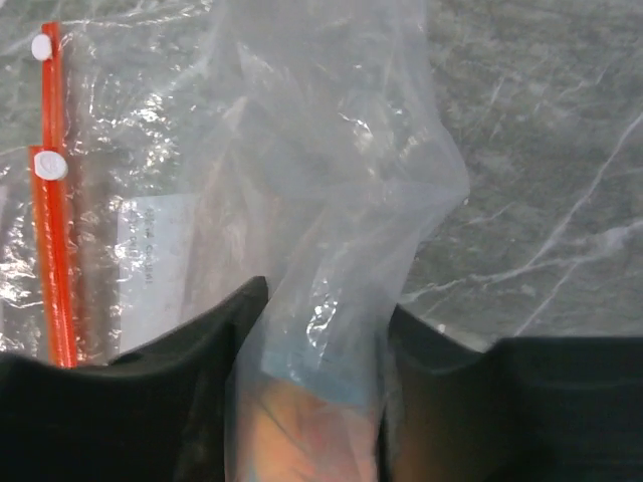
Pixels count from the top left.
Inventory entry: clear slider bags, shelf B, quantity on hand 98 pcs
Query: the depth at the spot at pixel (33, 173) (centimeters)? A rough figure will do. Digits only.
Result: 22
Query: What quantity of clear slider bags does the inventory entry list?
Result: The entry lists 98 pcs of clear slider bags.
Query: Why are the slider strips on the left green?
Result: They're orange-red, not green.
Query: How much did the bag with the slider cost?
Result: I can't tell its price from the photo.
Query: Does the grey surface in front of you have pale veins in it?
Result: Yes, pale veins run across the grey surface.
